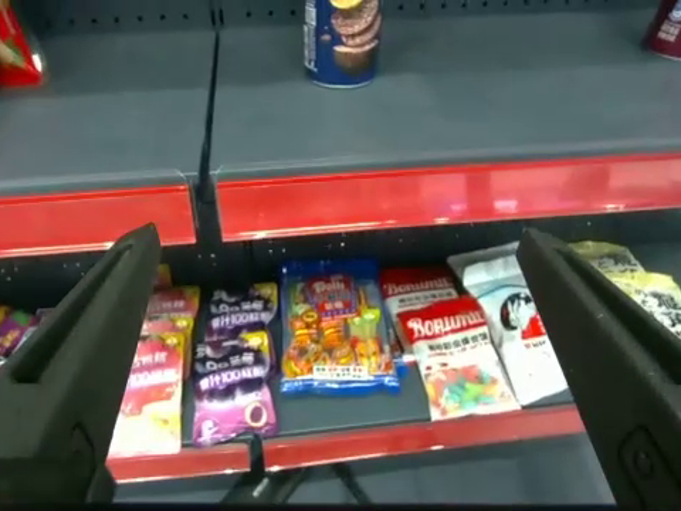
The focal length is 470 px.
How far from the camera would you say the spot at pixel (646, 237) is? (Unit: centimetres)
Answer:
roughly 87.2 cm
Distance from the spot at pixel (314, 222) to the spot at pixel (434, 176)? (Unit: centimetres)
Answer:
roughly 8.7 cm
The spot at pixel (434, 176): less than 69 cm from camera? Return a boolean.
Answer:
true
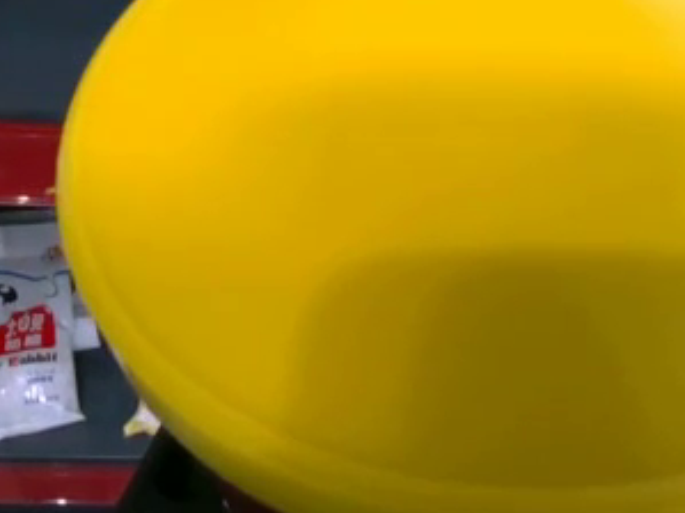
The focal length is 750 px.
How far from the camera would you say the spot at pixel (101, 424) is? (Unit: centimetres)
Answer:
roughly 69.8 cm
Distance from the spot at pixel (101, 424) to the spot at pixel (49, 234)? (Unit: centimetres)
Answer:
roughly 20.0 cm
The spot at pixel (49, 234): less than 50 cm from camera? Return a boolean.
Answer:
false
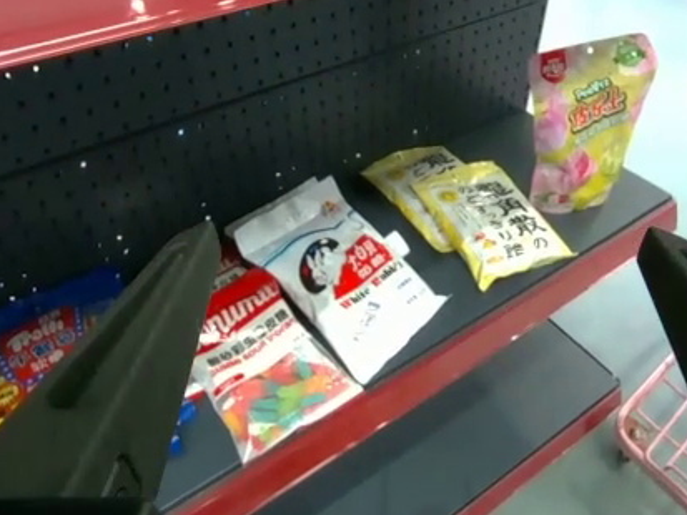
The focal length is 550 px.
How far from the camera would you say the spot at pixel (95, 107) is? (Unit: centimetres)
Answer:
roughly 52.7 cm
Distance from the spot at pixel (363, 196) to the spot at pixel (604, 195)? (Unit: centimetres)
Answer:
roughly 31.3 cm
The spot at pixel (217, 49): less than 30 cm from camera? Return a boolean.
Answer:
false
